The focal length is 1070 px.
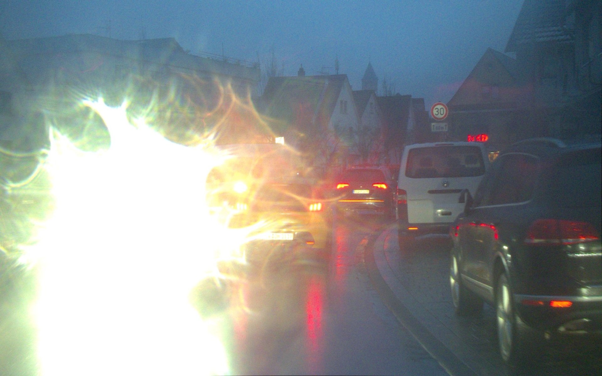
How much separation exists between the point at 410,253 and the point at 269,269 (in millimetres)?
3116

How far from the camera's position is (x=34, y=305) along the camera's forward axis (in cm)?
1235

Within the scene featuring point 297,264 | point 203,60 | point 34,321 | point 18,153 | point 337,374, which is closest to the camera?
point 337,374

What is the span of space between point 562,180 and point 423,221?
1196 centimetres

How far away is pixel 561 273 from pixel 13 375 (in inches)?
159

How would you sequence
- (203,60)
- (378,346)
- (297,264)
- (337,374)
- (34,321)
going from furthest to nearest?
(203,60) > (297,264) > (34,321) > (378,346) > (337,374)

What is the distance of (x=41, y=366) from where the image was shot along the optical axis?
27.8ft

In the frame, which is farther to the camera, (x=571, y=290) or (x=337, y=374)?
(x=337, y=374)

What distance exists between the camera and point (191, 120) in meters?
77.9

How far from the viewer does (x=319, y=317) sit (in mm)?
17427

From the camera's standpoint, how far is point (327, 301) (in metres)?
17.5

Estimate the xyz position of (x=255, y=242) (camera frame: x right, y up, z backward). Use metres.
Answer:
(-0.71, -0.95, -17.53)

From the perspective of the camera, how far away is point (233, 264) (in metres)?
17.7

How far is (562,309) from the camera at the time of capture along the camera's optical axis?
7218 mm

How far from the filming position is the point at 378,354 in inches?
360

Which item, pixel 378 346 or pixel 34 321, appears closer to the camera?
pixel 378 346

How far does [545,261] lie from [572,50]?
1591 inches

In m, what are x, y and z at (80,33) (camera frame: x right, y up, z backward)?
(-13.84, 9.48, -67.94)

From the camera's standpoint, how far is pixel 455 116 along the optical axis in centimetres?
3536

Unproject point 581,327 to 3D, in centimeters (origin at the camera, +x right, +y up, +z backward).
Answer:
(189, -95, -720)

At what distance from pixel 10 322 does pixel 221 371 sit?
354 cm

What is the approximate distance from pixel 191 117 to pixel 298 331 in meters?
61.5

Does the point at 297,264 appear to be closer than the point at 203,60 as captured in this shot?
Yes
